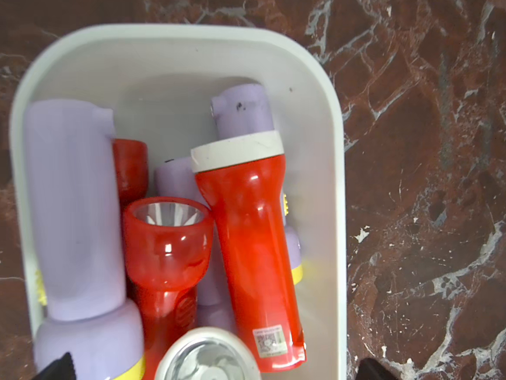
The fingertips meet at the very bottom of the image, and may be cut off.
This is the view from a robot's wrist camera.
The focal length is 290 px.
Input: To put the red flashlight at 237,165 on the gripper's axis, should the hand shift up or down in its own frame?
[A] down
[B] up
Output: [B] up
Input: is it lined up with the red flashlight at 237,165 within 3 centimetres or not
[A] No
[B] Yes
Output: [A] No
